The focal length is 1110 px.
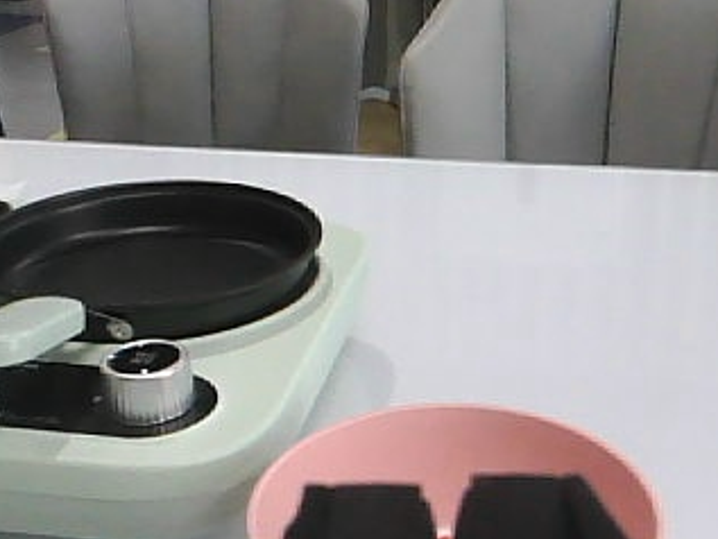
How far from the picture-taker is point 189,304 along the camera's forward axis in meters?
0.469

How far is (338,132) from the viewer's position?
1749 mm

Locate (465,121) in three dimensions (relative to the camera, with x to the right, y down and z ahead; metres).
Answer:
(0.125, -0.174, 1.296)

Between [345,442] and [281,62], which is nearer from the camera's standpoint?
[345,442]

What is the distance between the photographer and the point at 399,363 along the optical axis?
579mm

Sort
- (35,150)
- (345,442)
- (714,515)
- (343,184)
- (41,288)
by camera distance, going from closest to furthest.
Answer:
(345,442) < (714,515) < (41,288) < (343,184) < (35,150)

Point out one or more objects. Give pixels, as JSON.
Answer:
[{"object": "pink bowl", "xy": [585, 467]}]

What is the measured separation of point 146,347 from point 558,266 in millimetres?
345

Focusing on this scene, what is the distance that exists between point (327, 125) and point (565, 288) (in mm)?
1132

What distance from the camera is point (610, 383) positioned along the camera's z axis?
555 mm

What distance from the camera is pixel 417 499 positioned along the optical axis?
0.107 m

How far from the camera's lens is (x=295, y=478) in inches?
15.20

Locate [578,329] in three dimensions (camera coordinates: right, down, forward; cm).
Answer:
(12.2, 3.3, 61.3)

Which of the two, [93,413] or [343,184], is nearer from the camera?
[93,413]

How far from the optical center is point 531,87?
1.322m

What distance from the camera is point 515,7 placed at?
131.1cm

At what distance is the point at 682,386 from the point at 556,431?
0.177 meters

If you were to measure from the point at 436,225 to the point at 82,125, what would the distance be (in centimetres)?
109.5
